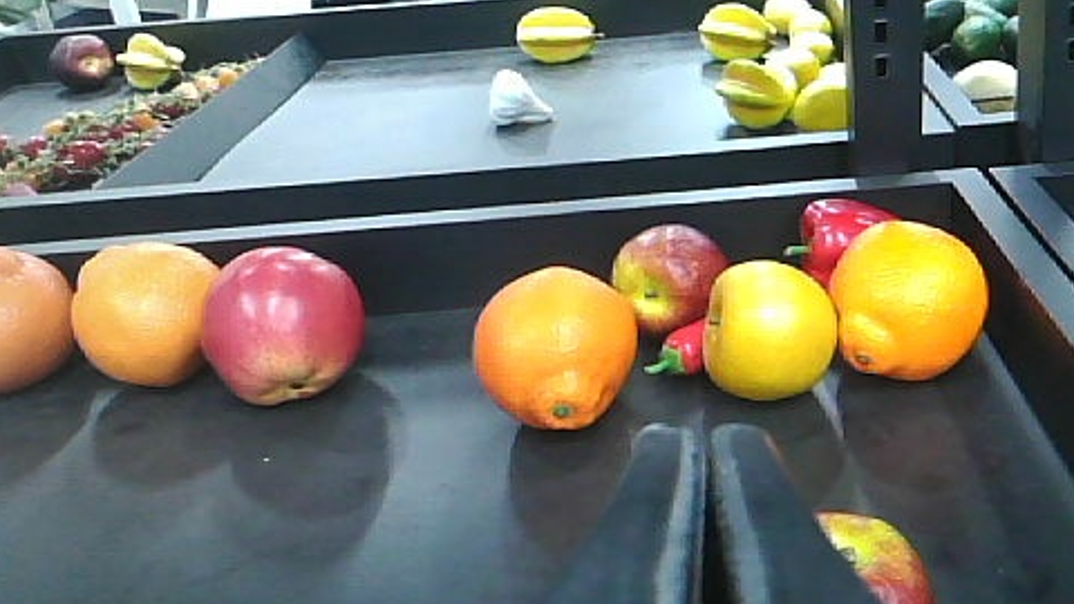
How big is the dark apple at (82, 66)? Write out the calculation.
Real span ≈ 7.4 cm
Edge pixels: (82, 34), (82, 90)
Span in pixels = 90 - 34 = 56 px
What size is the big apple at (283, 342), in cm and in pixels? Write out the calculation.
Real span ≈ 9.5 cm
Edge pixels: (283, 247), (283, 401)
Span in pixels = 401 - 247 = 154 px
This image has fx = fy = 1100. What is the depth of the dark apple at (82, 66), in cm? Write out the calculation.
Depth = focal length × real span / span in pixels = 1100 × 7.4 / 56 = 145.4 cm
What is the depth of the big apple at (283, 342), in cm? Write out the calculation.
Depth = focal length × real span / span in pixels = 1100 × 9.5 / 154 = 67.9 cm
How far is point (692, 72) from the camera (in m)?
1.36
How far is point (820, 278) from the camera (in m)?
0.73
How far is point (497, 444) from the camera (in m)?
0.64
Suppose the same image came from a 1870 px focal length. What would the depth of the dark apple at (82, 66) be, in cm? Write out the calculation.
Depth = focal length × real span / span in pixels = 1870 × 7.4 / 56 = 247.1 cm
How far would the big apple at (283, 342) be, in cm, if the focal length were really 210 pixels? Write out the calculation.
Depth = focal length × real span / span in pixels = 210 × 9.5 / 154 = 13.0 cm
